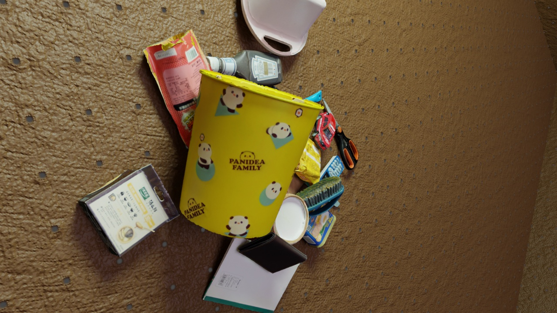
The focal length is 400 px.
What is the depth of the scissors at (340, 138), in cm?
113.1
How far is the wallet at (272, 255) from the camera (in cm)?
84.7
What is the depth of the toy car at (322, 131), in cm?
103.8
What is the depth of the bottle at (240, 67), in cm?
87.6
